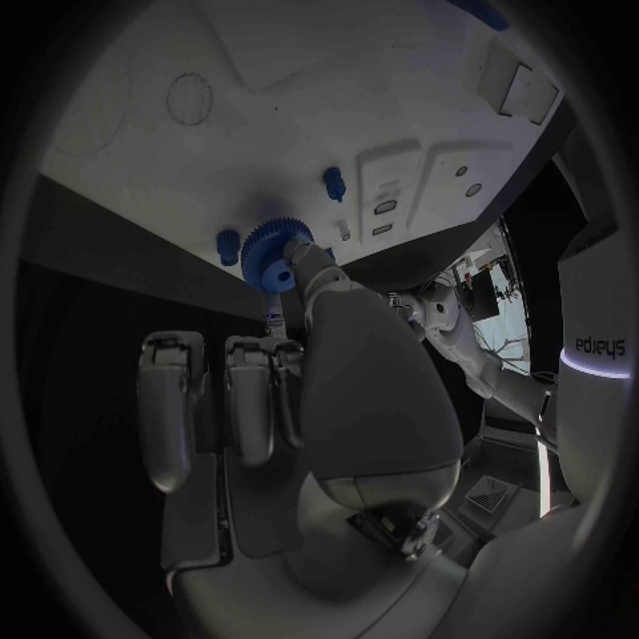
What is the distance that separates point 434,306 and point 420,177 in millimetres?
253

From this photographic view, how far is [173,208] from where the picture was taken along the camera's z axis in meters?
0.09

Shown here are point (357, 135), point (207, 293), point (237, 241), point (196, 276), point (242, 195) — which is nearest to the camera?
point (357, 135)

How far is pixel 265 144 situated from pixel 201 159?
0.04 metres

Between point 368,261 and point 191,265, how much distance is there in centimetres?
25.9

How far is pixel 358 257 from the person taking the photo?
0.869 feet

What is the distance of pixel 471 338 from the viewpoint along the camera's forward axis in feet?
1.12

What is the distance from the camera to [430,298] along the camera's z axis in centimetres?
32.9

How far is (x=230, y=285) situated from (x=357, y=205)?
6.91 inches

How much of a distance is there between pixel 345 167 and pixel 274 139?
57 millimetres

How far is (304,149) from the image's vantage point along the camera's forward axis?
0.311 feet

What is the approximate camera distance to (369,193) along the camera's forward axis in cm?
13.7

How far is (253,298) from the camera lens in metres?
0.29

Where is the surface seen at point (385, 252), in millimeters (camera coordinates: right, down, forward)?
(116, -88, 274)

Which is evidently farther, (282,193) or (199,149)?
(282,193)

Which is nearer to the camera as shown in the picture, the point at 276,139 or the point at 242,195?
the point at 276,139

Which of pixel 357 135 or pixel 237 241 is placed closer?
pixel 357 135

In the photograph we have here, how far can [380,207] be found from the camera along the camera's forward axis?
15.6 cm

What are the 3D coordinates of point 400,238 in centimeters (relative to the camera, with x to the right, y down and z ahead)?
(12.4, -9.4, 23.4)

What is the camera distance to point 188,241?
126 millimetres

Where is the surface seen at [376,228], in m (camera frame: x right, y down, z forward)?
(0.070, -0.083, 0.187)

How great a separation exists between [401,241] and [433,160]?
0.14m

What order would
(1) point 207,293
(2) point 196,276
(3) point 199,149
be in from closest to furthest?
(3) point 199,149 < (2) point 196,276 < (1) point 207,293
